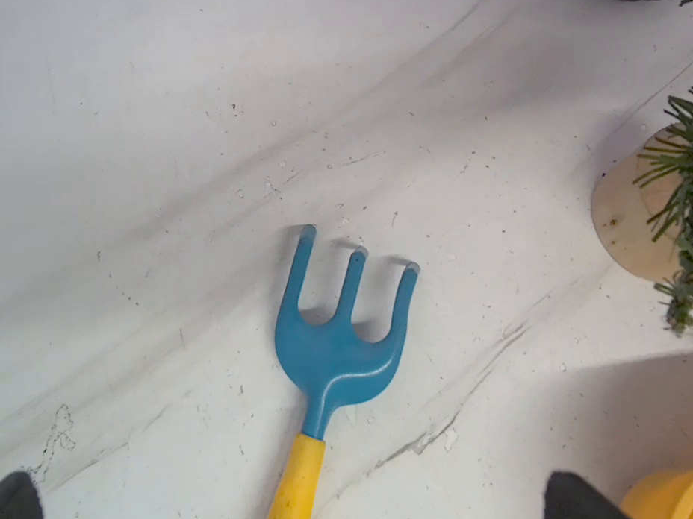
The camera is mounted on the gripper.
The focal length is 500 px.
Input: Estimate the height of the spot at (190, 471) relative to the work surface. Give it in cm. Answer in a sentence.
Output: It's 0.0 centimetres up.
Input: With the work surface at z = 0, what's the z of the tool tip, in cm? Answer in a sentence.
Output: The drop is 19.6 centimetres.
